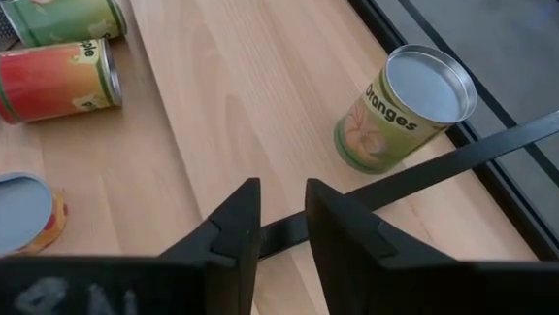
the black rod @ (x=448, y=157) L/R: right
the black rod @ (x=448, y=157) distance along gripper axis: 0.045 meters
